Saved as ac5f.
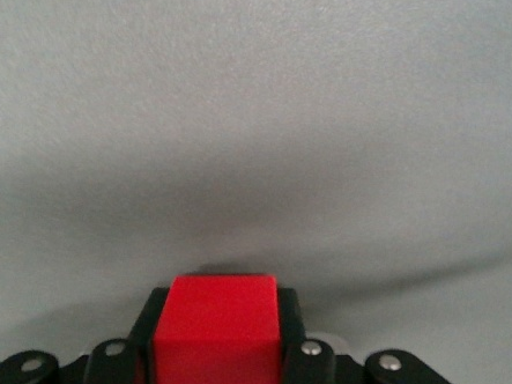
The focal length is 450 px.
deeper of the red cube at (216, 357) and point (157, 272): point (157, 272)
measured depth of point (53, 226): 15.6 cm
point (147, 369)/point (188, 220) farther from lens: point (188, 220)
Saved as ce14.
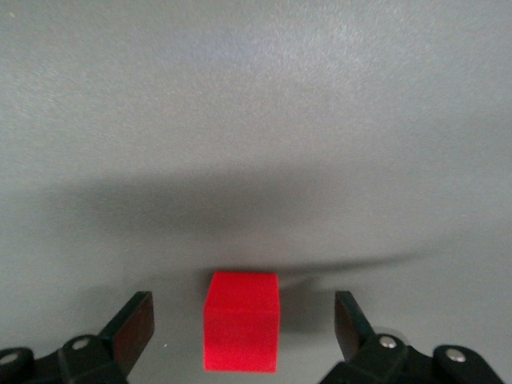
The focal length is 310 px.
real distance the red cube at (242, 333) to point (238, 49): 13.0 cm
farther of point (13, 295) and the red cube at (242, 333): point (13, 295)
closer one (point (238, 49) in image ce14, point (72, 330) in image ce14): point (238, 49) in image ce14
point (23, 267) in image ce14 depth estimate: 16.7 cm
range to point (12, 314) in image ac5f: 16.4 cm
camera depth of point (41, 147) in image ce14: 15.5 cm
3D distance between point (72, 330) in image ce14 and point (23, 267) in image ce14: 4.4 cm
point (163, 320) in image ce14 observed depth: 17.5 cm
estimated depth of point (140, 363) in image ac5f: 12.1 cm
